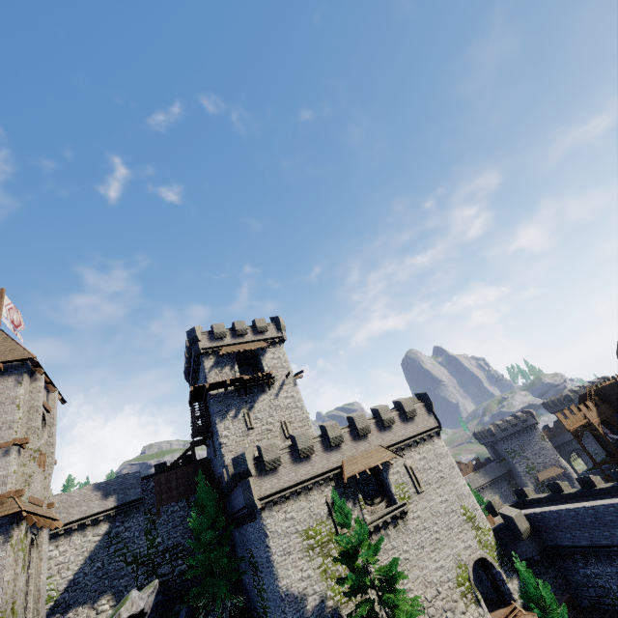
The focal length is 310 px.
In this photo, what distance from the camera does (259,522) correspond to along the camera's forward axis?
22562mm

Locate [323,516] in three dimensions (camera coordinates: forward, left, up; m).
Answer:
(23.91, -1.16, -16.02)

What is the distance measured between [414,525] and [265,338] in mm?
23386

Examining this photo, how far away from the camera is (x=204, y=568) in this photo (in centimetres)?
2533

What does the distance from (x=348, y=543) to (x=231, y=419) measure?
15.6 m

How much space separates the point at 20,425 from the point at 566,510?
40219 mm

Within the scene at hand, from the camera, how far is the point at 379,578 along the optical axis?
1939cm

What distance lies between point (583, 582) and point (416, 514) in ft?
46.3

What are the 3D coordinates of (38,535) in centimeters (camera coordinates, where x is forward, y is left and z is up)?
(1889, 1656, -1384)

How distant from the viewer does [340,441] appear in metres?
27.1

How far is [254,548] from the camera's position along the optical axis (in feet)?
79.6

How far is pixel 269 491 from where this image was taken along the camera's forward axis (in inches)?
918

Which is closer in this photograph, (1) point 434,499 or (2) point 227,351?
(1) point 434,499

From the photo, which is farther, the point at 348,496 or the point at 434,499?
the point at 434,499

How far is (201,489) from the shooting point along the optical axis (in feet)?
95.6

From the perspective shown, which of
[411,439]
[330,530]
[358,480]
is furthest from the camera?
[411,439]

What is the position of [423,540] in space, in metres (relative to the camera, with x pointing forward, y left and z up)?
(25.25, -9.35, -18.90)

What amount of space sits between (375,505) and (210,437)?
56.7 feet

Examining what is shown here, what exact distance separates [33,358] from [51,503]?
1016cm

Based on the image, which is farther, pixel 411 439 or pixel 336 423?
pixel 411 439

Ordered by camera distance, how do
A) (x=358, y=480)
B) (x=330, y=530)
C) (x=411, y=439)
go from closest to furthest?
1. (x=330, y=530)
2. (x=358, y=480)
3. (x=411, y=439)

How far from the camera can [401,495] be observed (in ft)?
87.9

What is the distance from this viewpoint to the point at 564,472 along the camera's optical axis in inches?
2574
